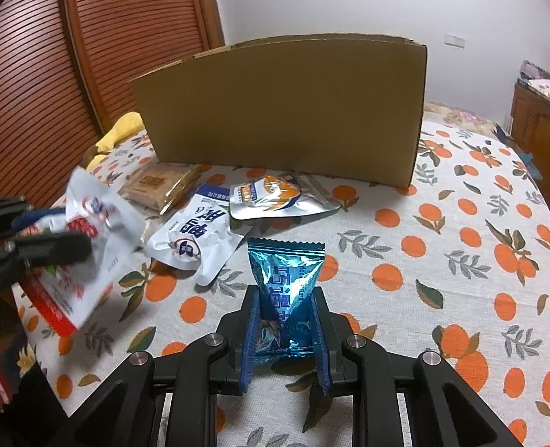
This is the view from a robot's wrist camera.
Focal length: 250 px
Operator: Estimate the distance between the camera and the blue packet @ [285, 279]. [cm]
Robot: 11.2 cm
Operator: Taking depth into account, what's the distance between the blue packet @ [285, 279] and the surface at [106, 181]? [cm]
Robot: 34.4 cm
Operator: Looking at this photo, what's the depth of the surface at [399, 259]? [cm]
Robot: 14.8 cm
Operator: Depth of the surface at [389, 287] from the viewer? [cm]
Robot: 13.5 cm
